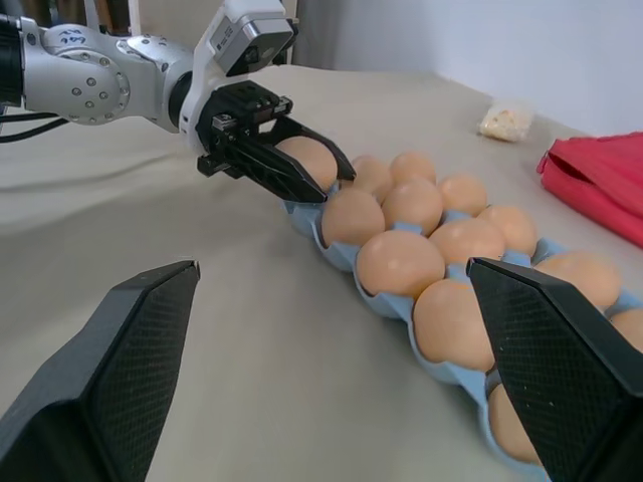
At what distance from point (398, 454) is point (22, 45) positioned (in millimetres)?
304

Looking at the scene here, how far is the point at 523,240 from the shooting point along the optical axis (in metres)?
0.26

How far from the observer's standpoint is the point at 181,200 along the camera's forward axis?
0.31 m

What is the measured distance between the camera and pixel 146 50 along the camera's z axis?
28.1 centimetres

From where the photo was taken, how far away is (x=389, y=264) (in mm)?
208

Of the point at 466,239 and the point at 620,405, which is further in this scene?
the point at 466,239

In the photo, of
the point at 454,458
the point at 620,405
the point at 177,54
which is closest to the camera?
the point at 620,405

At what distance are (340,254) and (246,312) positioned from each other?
0.205ft

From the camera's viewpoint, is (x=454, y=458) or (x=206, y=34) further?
(x=206, y=34)

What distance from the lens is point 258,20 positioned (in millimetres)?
230

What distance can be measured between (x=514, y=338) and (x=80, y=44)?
0.30 meters

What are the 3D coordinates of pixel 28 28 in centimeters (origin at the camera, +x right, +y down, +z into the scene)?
(-17.5, -12.7, 24.0)

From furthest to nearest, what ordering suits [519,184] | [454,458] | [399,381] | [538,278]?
[519,184] → [399,381] → [454,458] → [538,278]

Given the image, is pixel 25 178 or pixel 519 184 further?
pixel 519 184

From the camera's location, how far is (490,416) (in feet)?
0.53

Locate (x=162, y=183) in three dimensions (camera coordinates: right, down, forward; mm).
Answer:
(-129, -46, 331)

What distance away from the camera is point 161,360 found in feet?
0.26

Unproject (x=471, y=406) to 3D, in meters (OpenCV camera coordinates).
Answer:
(0.075, 0.082, 0.192)

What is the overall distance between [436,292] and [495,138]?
451 mm

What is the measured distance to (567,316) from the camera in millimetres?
67

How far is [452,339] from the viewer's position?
180mm
